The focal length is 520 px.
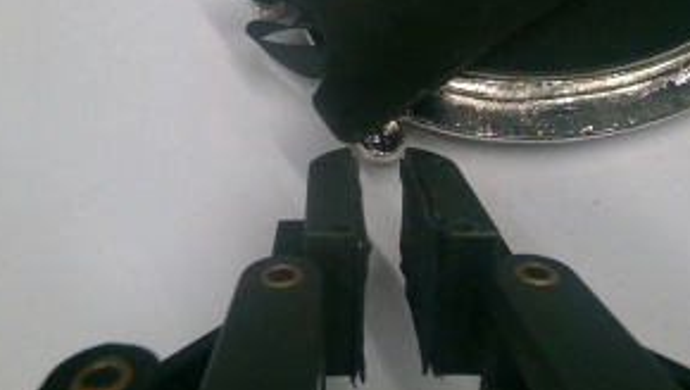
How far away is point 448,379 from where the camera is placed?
113 mm

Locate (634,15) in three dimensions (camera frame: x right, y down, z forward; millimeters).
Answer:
(76, -47, 134)

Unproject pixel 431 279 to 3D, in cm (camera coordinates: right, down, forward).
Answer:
(1.3, 1.2, 7.6)

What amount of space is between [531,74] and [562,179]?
0.027m

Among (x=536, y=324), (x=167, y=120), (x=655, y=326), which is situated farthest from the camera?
(x=167, y=120)

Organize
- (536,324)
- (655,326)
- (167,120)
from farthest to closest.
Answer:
1. (167,120)
2. (655,326)
3. (536,324)

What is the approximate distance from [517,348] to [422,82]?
76 mm

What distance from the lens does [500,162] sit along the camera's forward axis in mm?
132

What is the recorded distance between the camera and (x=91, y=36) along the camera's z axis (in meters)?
0.149

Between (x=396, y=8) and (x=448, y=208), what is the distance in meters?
0.068

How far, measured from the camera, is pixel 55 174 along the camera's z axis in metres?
0.132

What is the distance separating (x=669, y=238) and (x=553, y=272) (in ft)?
0.245

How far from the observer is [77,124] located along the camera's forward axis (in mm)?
138

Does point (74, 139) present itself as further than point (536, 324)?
Yes

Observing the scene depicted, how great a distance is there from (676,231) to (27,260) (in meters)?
0.155

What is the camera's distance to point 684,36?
0.132 m

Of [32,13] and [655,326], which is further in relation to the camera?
[32,13]

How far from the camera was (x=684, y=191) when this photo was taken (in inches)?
5.06

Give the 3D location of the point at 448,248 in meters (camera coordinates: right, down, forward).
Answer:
(0.014, 0.007, 0.072)

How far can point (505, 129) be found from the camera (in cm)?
13.0

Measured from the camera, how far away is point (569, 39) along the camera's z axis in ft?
0.435

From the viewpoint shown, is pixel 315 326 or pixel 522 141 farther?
pixel 522 141

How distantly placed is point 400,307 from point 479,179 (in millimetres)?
38
